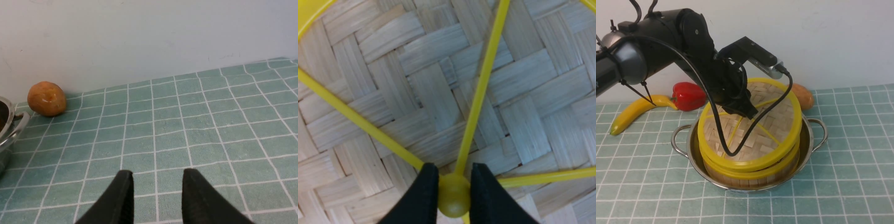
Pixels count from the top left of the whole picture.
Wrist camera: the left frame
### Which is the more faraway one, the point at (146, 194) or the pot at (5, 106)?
pot at (5, 106)

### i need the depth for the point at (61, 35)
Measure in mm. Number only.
497

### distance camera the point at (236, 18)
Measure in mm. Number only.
491

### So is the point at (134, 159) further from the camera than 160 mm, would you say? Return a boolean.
true

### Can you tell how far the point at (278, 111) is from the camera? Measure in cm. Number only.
40.2

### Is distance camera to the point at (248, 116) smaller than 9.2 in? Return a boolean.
false

